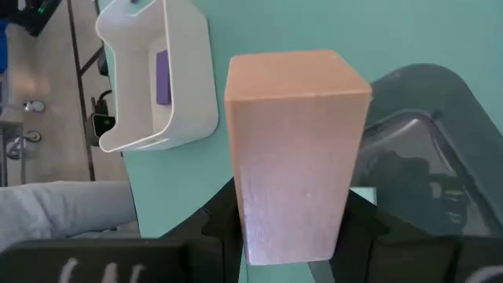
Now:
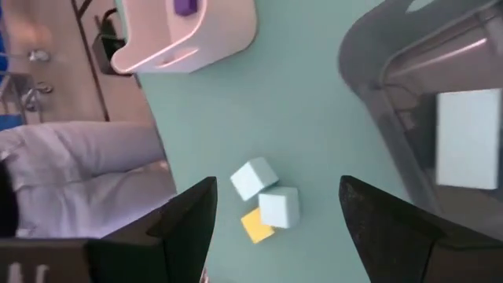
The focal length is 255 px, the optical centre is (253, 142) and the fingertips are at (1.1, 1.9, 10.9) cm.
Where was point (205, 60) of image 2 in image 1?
[179, 142]
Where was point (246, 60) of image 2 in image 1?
[210, 144]
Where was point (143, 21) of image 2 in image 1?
[130, 109]
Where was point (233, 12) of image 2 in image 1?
[198, 114]
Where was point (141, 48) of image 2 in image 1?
[125, 130]
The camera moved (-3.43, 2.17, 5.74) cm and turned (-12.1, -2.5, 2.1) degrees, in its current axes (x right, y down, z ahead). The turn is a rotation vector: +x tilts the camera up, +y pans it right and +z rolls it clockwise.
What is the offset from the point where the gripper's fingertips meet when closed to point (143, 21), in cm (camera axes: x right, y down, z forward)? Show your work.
In image 1: (130, 109)
Lens distortion: small
With the camera's turn undone = (130, 109) rotated by (12.1, 2.5, -2.1) degrees = (136, 58)
Parallax in y = 58 - 21 = 37 px
Pixels from centre = 58 - 142 = -84 px
Depth = (focal length × move down - pixels from centre × move ahead) / parallax = (255 × 2.17 - (-84) × 5.74) / 37 = (553.35 - (-482.16)) / 37 = 1035.51 / 37 = 28.0 cm
Right of the camera ≈ -12.2 cm
Down from the camera ≈ -13.5 cm
Offset = (right, down, depth) - fingertips = (-12.2, -13.5, 28.0) - (1.1, 1.9, 10.9) = (-13.3, -15.4, 17.1) cm
If I closed now, would that point be between the fingertips? no
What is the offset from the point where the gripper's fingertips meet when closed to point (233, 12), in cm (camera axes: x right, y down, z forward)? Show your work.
In image 1: (198, 114)
Lens distortion: small
With the camera's turn undone = (198, 114) rotated by (12.1, 2.5, -2.1) degrees = (205, 60)
Parallax in y = 60 - 12 = 48 px
Pixels from centre = 60 - 142 = -82 px
Depth = (focal length × move down - pixels from centre × move ahead) / parallax = (255 × 2.17 - (-82) × 5.74) / 48 = (553.35 - (-470.68)) / 48 = 1024.03 / 48 = 21.3 cm
Right of the camera = (x - centre x) × depth / focal length = (233 - 253) × 21.3 / 255 = -1.7 cm
Down from the camera = (y - centre y) × depth / focal length = (12 - 142) × 21.3 / 255 = -10.9 cm
Offset = (right, down, depth) - fingertips = (-1.7, -10.9, 21.3) - (1.1, 1.9, 10.9) = (-2.8, -12.8, 10.4) cm
If I closed now, would that point be between the fingertips? no
